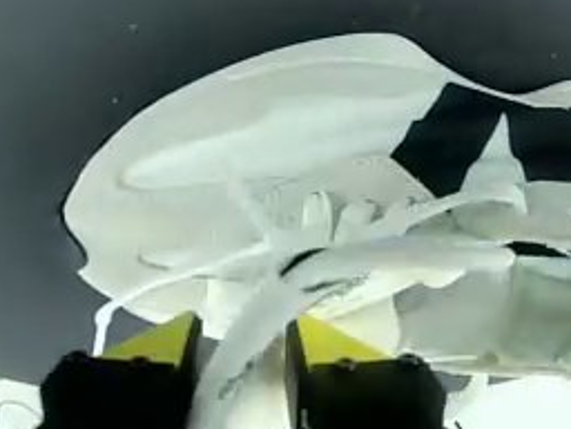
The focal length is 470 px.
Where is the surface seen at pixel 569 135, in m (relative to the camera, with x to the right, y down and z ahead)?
(0.137, -0.033, 0.194)

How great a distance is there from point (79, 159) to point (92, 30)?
2.30 inches

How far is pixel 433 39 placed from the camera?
17.9cm

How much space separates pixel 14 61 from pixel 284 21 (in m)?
0.120

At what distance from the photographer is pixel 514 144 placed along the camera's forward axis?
19.4cm

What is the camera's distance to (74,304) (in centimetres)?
22.9

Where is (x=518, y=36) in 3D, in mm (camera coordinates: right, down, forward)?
(105, -74, 180)

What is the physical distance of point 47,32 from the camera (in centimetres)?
17.1

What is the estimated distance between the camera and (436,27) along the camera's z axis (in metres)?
0.177

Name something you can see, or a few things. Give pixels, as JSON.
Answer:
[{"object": "shoe", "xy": [409, 182]}]

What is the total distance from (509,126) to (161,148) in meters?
0.148

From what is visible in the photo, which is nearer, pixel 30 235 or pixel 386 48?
pixel 386 48

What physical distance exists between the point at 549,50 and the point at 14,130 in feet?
0.822

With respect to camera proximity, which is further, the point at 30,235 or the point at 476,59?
the point at 30,235

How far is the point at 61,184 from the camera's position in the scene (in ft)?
0.657

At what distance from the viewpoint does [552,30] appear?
17.8cm

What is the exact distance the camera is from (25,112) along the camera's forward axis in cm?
18.5

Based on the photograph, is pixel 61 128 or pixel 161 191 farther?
pixel 61 128
